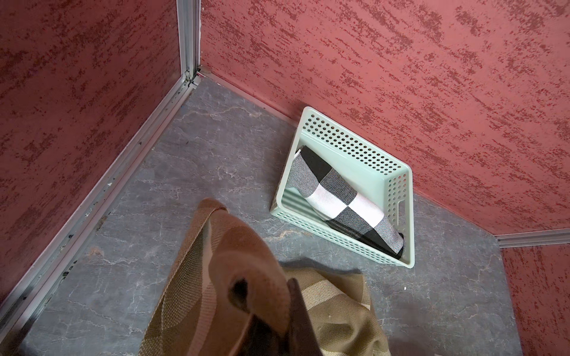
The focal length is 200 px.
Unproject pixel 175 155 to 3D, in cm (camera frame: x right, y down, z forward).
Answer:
(-22.0, -4.0, 40.8)

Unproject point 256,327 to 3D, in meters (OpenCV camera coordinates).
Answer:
(-0.009, 0.048, 0.067)

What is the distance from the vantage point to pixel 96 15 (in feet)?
0.806

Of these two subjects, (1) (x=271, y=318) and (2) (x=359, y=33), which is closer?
(1) (x=271, y=318)

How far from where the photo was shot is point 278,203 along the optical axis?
37.1 centimetres

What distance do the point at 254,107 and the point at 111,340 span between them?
19.24 inches

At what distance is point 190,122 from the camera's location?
1.463 feet

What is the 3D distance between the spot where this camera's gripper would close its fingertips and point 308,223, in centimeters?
32.4

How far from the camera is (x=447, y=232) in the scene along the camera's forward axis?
25.27 inches

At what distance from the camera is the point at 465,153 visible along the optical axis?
19.55 inches

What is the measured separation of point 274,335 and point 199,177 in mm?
389

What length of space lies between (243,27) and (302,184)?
331 millimetres

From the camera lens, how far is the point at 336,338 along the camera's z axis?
0.374 m

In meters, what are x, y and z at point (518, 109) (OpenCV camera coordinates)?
(0.451, -0.119, 0.381)

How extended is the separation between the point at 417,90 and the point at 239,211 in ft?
1.431

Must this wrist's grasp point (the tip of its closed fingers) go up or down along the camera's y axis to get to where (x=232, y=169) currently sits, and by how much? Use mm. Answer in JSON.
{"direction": "up", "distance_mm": 64}

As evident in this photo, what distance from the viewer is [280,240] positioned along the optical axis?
0.431 meters

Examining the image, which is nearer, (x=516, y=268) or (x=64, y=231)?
(x=64, y=231)

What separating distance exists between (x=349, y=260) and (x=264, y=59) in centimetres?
48.5

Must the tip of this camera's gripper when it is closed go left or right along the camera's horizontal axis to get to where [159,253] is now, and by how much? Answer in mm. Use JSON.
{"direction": "left", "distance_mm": 211}

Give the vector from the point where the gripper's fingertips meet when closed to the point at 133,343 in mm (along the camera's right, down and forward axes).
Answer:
(-220, 180, 197)

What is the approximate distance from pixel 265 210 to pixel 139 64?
0.349m

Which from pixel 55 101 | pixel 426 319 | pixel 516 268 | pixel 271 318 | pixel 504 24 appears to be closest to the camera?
pixel 271 318

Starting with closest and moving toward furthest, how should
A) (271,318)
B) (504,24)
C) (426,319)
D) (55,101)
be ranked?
(271,318), (55,101), (504,24), (426,319)

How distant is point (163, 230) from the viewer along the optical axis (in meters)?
0.355

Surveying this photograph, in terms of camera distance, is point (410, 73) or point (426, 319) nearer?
point (410, 73)

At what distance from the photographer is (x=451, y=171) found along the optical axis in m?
0.560
